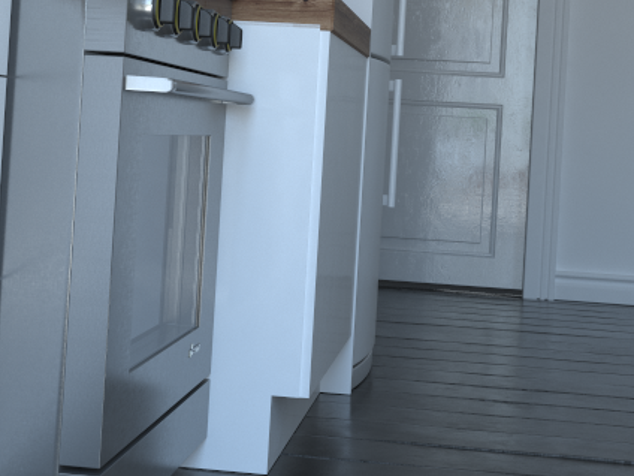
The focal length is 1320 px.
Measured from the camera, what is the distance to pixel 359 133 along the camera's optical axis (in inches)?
120

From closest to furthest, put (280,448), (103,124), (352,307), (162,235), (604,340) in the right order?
1. (103,124)
2. (162,235)
3. (280,448)
4. (352,307)
5. (604,340)

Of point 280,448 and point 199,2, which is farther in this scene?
point 280,448

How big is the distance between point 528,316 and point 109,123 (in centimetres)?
328

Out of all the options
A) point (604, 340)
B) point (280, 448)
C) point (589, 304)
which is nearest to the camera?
point (280, 448)

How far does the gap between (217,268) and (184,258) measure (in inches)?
10.3

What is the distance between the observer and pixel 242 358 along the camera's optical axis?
7.94 feet

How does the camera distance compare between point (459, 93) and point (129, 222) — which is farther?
point (459, 93)

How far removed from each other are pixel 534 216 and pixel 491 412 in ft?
7.65

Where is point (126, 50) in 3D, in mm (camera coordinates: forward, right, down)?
(1695, -248, -244)

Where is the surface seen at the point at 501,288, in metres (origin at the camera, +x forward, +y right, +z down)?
(5.43, 0.75, 0.20)

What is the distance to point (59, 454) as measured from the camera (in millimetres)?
1738

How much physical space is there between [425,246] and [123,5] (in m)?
3.86

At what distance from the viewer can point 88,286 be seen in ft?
5.63

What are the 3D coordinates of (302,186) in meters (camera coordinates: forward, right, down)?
(2.38, -0.03, -0.09)

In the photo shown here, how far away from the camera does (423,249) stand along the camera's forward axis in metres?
5.47

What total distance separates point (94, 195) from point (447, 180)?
3818mm

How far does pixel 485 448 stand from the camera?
2.72m

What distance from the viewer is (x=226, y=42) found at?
85.0 inches

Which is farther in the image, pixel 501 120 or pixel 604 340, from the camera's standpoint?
pixel 501 120

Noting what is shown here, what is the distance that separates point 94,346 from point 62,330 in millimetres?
49

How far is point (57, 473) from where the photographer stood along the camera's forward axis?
1.74 metres

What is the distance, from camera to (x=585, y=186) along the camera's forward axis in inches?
209
